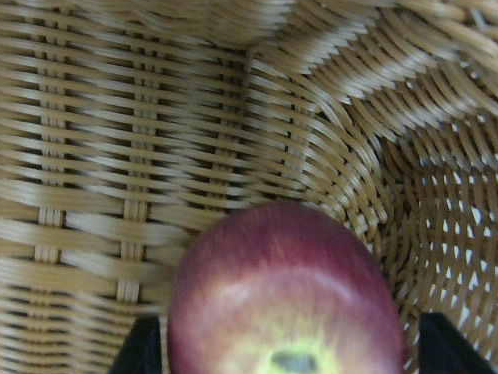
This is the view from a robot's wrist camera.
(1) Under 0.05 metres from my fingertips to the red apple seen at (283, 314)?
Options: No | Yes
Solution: Yes
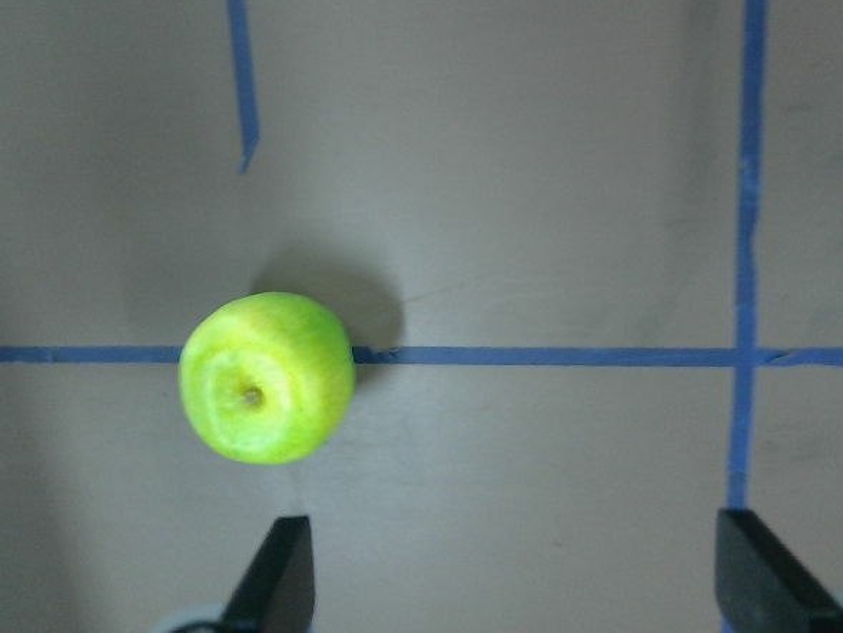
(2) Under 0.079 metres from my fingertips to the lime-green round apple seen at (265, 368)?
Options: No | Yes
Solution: No
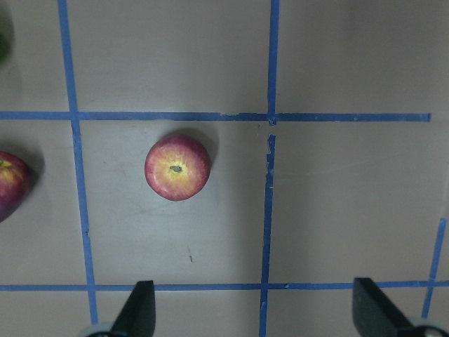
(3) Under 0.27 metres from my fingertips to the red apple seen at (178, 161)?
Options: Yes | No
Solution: Yes
